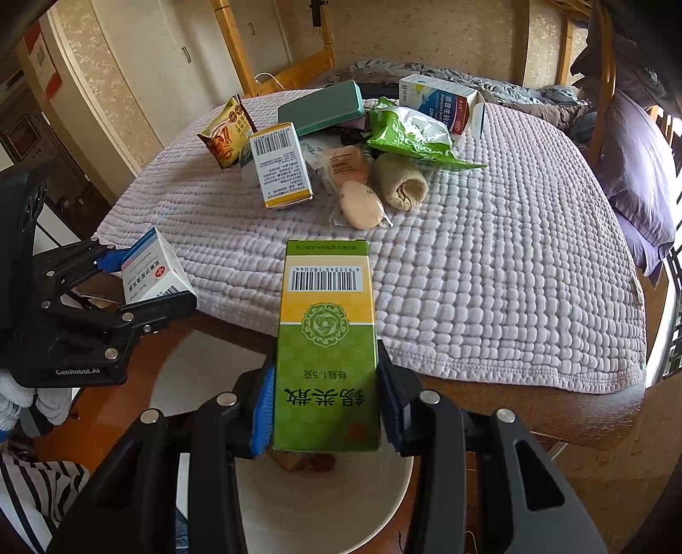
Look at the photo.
Tell me the distance from the viewpoint to the surface at 489,196.
(A) 0.344m (B) 0.621m (C) 0.190m (D) 1.122m
(C)
Tell me the distance from the viewpoint to the rolled cloth at pixel 401,179.
(A) 0.719m (B) 0.352m (C) 1.470m (D) 0.172m
(D)
Tell me the distance from the viewpoint to the bed at pixel 547,213.
(A) 0.173m (B) 0.355m (C) 0.084m (D) 0.730m
(A)
Tell me the distance from the viewpoint to the surface at 487,186.
(A) 0.380m (B) 0.196m
(B)
Tell me the distance from the viewpoint to the surface at 339,284.
(A) 0.033m (B) 0.018m (C) 0.062m (D) 0.115m
(D)
Tell me the distance from the viewpoint to the surface at 220,88.
(A) 0.716m (B) 1.294m (C) 0.219m (D) 0.396m
(B)
Give the depth of the surface at 378,266 relative to the camera.
(A) 0.081m (B) 0.374m (C) 0.174m
(C)
